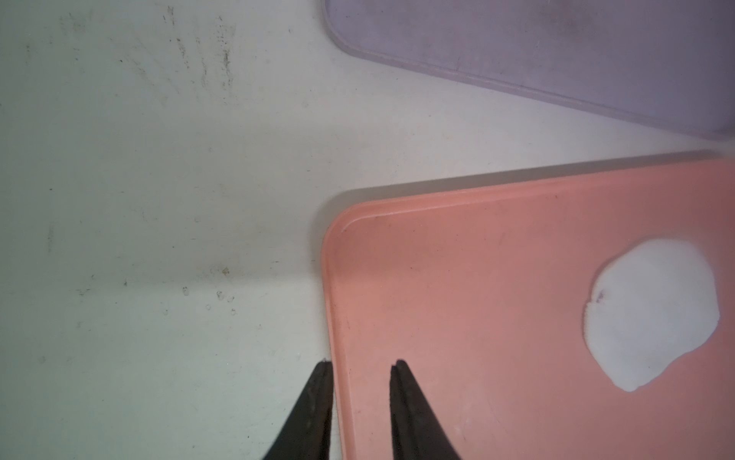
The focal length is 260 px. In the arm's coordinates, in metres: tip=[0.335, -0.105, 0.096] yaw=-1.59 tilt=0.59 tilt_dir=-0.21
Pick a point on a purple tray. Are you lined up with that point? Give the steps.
Purple tray: pixel (636, 61)
Going straight down, the gripper lands at: (350, 317)
Error right in the image ~ 0.243 m
Error up in the image ~ 0.193 m
Image right, in the arm's axes = (cos(yaw), sin(yaw)) = (cos(-1.59), sin(-1.59)) = (-0.019, -1.000)
Image up, in the arm's axes = (-sin(yaw), cos(yaw)) = (1.000, -0.019)
Move = error right * image right + error up * image up = 0.243 * (-0.019, -1.000) + 0.193 * (1.000, -0.019) = (0.188, -0.247) m
New position = tip + move = (0.335, -0.105) + (0.188, -0.247) = (0.523, -0.352) m
Distance to move = sqrt(0.188**2 + (-0.247)**2) = 0.310 m
Lined up (within 0.02 m)? 0.310 >= 0.02, so no
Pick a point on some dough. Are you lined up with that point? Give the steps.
Dough: pixel (652, 313)
Going straight down, the gripper lands at: (350, 317)
Error right in the image ~ 0.235 m
Error up in the image ~ -0.003 m
Image right, in the arm's axes = (cos(yaw), sin(yaw)) = (cos(-1.59), sin(-1.59)) = (-0.019, -1.000)
Image up, in the arm's axes = (-sin(yaw), cos(yaw)) = (1.000, -0.019)
Move = error right * image right + error up * image up = 0.235 * (-0.019, -1.000) + (-0.003) * (1.000, -0.019) = (-0.007, -0.235) m
New position = tip + move = (0.335, -0.105) + (-0.007, -0.235) = (0.328, -0.340) m
Distance to move = sqrt((-0.007)**2 + (-0.235)**2) = 0.235 m
Lined up (within 0.02 m)? 0.235 >= 0.02, so no
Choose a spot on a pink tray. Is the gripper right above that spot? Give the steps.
Pink tray: pixel (460, 275)
Going straight down, the gripper lands at: (350, 317)
Error right in the image ~ 0.082 m
Error up in the image ~ 0.026 m
Image right, in the arm's axes = (cos(yaw), sin(yaw)) = (cos(-1.59), sin(-1.59)) = (-0.019, -1.000)
Image up, in the arm's axes = (-sin(yaw), cos(yaw)) = (1.000, -0.019)
Move = error right * image right + error up * image up = 0.082 * (-0.019, -1.000) + 0.026 * (1.000, -0.019) = (0.024, -0.082) m
New position = tip + move = (0.335, -0.105) + (0.024, -0.082) = (0.359, -0.187) m
Distance to move = sqrt(0.024**2 + (-0.082)**2) = 0.085 m
Lined up (within 0.02 m)? 0.085 >= 0.02, so no
